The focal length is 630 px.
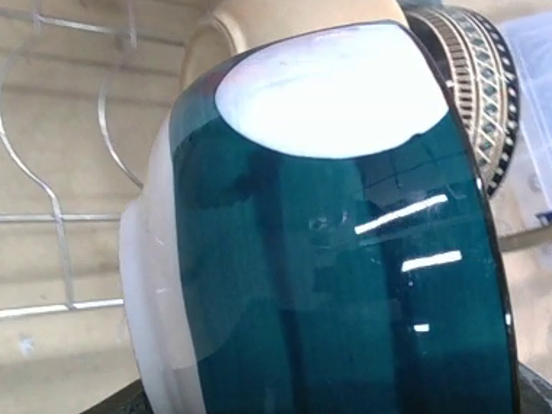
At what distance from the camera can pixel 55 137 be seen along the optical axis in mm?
314

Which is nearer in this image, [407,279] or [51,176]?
[407,279]

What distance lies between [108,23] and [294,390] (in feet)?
0.943

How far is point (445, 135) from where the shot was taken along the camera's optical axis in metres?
0.100

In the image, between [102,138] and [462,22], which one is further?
[102,138]

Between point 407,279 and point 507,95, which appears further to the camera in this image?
point 507,95

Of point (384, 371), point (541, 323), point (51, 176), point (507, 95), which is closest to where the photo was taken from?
point (384, 371)

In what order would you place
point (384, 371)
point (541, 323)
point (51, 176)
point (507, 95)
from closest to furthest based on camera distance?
1. point (384, 371)
2. point (507, 95)
3. point (51, 176)
4. point (541, 323)

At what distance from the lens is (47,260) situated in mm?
300

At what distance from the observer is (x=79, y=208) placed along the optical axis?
313mm

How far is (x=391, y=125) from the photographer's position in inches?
3.99

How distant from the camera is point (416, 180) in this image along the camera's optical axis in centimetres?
9.7

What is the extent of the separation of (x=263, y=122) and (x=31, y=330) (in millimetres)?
223

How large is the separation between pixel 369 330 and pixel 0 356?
23.4 cm

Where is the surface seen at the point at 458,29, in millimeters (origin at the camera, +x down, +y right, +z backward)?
(-81, 84, -284)

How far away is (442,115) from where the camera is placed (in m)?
0.102

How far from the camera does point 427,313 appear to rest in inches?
3.64

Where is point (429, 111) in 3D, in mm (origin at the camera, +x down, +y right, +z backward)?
(-16, 26, -103)

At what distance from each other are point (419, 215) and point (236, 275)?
3.0 cm

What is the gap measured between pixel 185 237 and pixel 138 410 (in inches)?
1.48

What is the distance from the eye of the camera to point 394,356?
9.2cm

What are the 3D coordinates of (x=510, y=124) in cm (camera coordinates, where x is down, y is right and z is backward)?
(-3.8, 10.7, -27.5)
